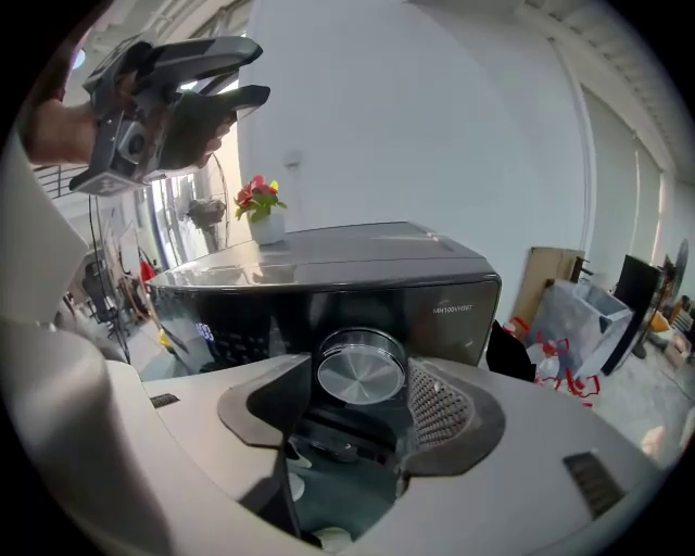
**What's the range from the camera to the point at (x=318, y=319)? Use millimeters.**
114 millimeters.

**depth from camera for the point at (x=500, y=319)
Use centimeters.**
90 centimeters.

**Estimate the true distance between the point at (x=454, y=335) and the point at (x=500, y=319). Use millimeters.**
1266 millimeters.

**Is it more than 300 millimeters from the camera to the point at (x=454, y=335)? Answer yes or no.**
No.

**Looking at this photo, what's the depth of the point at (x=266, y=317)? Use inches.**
5 inches.

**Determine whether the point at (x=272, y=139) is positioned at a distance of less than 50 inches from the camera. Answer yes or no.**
Yes.

